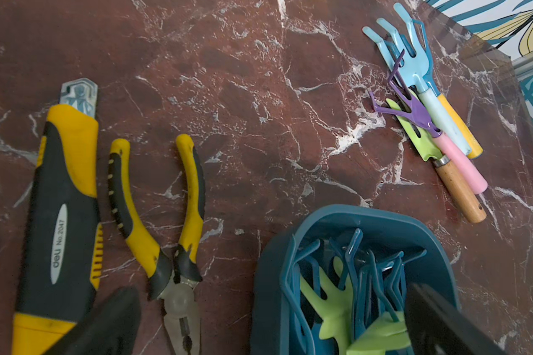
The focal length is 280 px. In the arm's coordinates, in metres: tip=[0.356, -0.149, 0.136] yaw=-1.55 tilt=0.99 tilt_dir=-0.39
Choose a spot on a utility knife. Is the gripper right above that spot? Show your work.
Utility knife: pixel (61, 219)
Where the gripper would land: (183, 284)
Offset right in the image ≈ -0.072 m
Offset up in the image ≈ 0.033 m
Image right, in the arm's axes = (cos(yaw), sin(yaw)) = (cos(-1.55), sin(-1.55)) = (0.021, -1.000)
Image up, in the arm's axes = (-sin(yaw), cos(yaw)) = (1.000, 0.021)
Move = offset right × image right + offset up × image up = -0.072 × (0.021, -1.000) + 0.033 × (1.000, 0.021) = (0.031, 0.073) m
New position = tip + move = (0.356, -0.149) + (0.031, 0.073) = (0.387, -0.076) m
Length of the move = √(0.031² + 0.073²) = 0.079 m
Lined up (within 0.02 m)? 0.079 ≥ 0.02, so no
